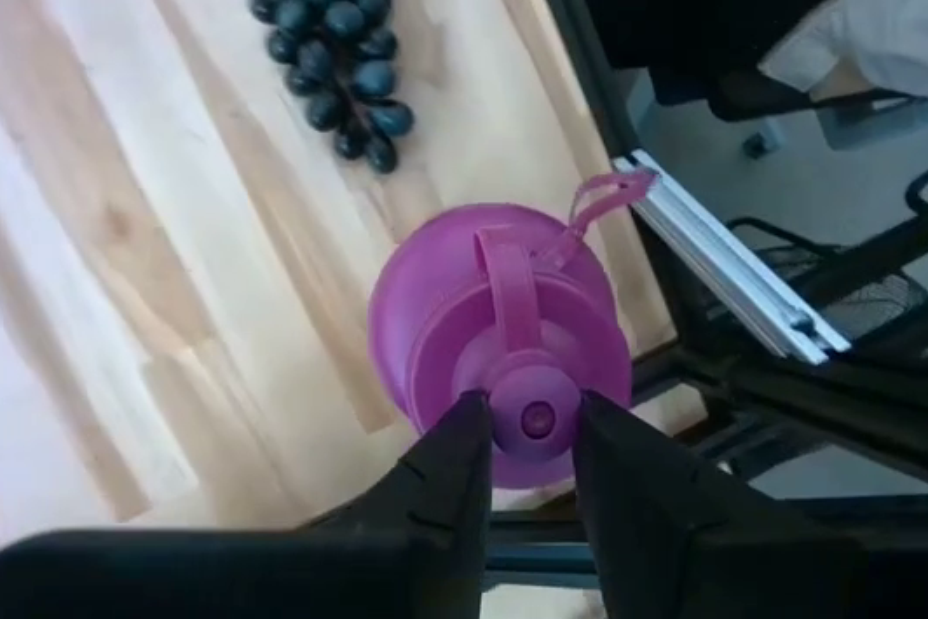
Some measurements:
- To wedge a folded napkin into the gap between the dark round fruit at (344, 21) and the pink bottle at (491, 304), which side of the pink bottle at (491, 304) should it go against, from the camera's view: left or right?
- left
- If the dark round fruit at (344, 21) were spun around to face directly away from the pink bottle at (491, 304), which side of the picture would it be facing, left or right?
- left
